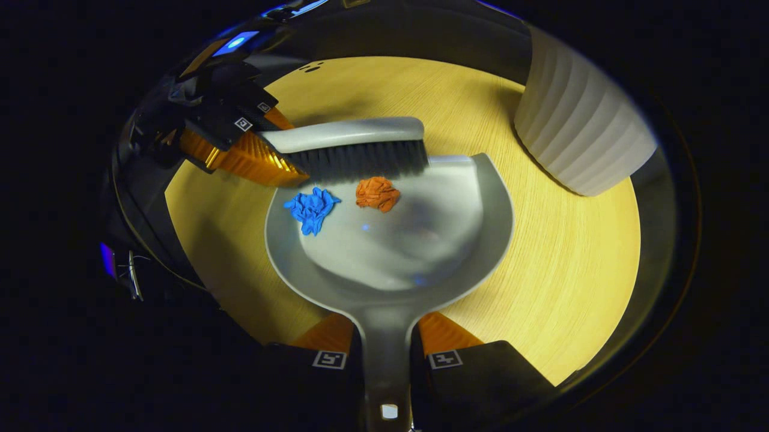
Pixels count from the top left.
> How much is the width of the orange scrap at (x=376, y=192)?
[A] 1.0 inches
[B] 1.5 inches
[B] 1.5 inches
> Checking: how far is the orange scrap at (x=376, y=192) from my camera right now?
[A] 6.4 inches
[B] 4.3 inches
[A] 6.4 inches
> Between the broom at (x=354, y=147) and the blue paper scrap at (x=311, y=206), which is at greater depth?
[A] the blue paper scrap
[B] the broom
[A] the blue paper scrap
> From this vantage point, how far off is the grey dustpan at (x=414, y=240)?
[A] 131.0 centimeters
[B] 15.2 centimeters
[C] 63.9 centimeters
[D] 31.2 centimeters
[B] 15.2 centimeters
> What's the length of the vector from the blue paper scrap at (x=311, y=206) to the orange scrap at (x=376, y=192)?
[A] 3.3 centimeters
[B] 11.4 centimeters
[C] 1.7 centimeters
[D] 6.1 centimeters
[D] 6.1 centimeters
